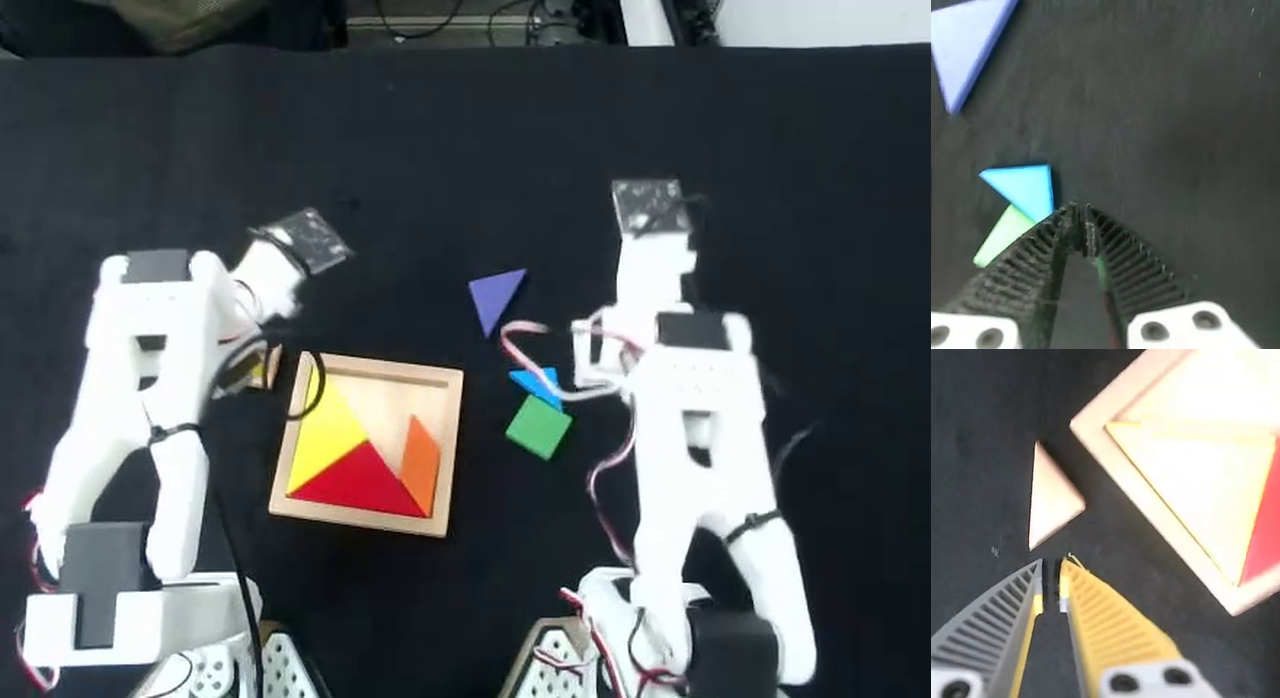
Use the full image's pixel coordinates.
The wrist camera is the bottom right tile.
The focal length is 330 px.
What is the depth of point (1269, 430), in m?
0.140
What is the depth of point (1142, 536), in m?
0.162
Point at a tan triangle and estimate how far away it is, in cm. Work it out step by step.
Position in the image: (1050, 498)
Endpoints: (1030, 495), (1083, 498)
Size in pixels = √((1083 - 1030)² + (498 - 495)²) = 53 px
True size ≈ 2.5 cm
Depth = focal length · true size / size in pixels = 330 · 2.5 / 53 = 15.6 cm
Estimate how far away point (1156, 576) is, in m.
0.170
